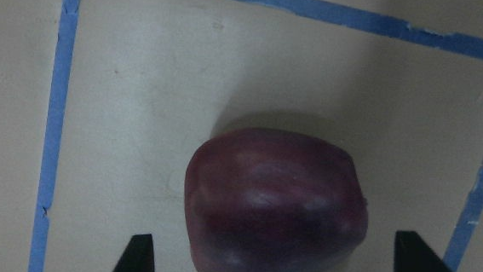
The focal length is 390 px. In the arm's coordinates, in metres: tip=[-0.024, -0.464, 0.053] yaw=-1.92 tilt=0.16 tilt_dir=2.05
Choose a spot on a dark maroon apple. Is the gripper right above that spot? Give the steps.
Dark maroon apple: at (275, 202)
Spot straight below the gripper: (272, 228)
Gap right in the image ≈ 0.000 m
Gap up in the image ≈ 0.011 m
Image right, in the arm's axes = (cos(yaw), sin(yaw)) = (cos(-1.92), sin(-1.92)) = (-0.342, -0.940)
Image up, in the arm's axes = (-sin(yaw), cos(yaw)) = (0.940, -0.342)
Move = gap right × image right + gap up × image up = 0.000 × (-0.342, -0.940) + 0.011 × (0.940, -0.342) = (0.010, -0.004) m
Goal = tip + move = (-0.024, -0.464) + (0.010, -0.004) = (-0.014, -0.468) m
Length of the move = √(0.010² + (-0.004)²) = 0.011 m
Lined up (within 0.02 m)? 0.011 < 0.02, so yes
